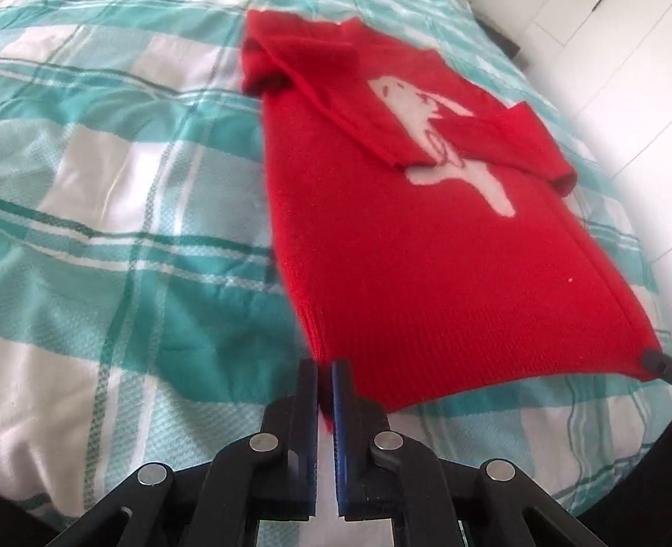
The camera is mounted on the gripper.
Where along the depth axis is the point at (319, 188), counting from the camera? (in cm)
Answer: Approximately 23.7 centimeters.
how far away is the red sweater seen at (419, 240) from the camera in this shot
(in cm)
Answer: Approximately 24.2 centimeters.
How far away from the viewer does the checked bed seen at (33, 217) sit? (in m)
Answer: Approximately 0.156 meters.
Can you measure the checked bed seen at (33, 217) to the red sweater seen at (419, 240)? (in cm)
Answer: Approximately 25.0 centimeters.
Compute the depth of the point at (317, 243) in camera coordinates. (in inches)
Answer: Approximately 8.2 inches.
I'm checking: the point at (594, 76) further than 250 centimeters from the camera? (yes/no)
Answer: No.
